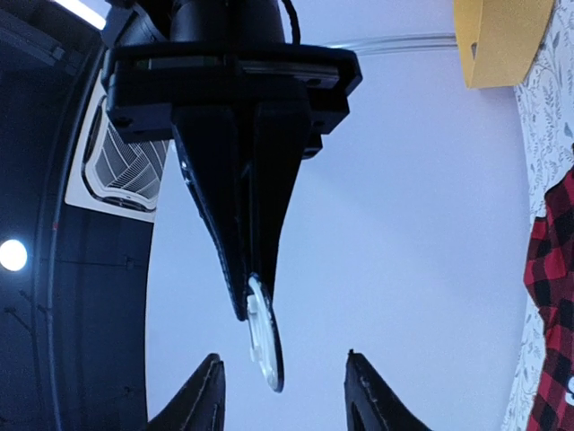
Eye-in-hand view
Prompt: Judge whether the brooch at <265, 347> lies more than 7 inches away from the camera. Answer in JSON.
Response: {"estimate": false}

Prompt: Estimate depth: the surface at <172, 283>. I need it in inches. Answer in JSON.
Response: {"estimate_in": 31.5}

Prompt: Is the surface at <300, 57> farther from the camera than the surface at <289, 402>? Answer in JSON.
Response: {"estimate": false}

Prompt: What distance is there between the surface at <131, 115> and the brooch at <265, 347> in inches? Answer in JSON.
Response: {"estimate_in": 3.5}

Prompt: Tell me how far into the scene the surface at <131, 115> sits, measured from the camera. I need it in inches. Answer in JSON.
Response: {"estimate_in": 3.6}

